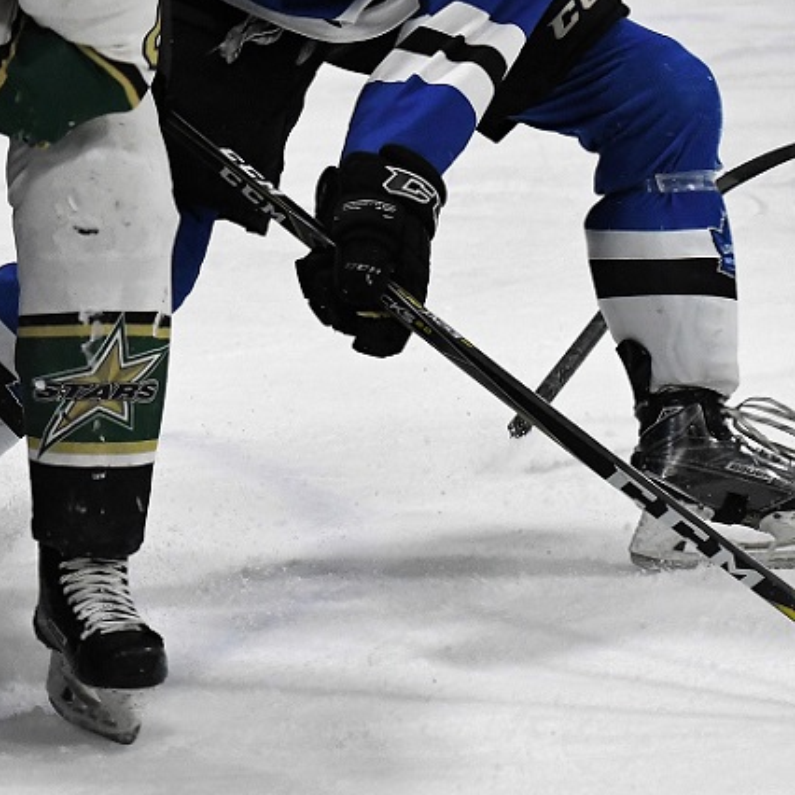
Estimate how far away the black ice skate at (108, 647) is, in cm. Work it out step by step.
Edge pixels: (102, 558), (103, 738)
Real size ≈ 21.0 cm
Size in pixels = √((103 − 102)² + (738 − 558)²) = 180 px
Focal length ≈ 5460 px
Distance = focal length × real size / size in pixels = 5460 × 21.0 / 180 = 637.0 cm
